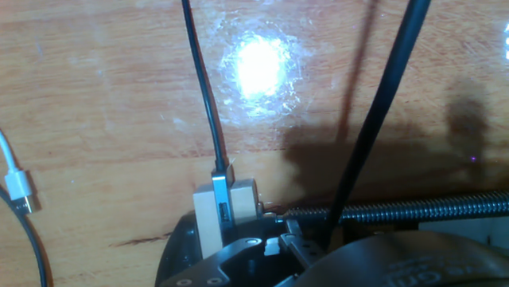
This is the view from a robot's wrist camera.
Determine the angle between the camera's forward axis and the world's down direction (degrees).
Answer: 7
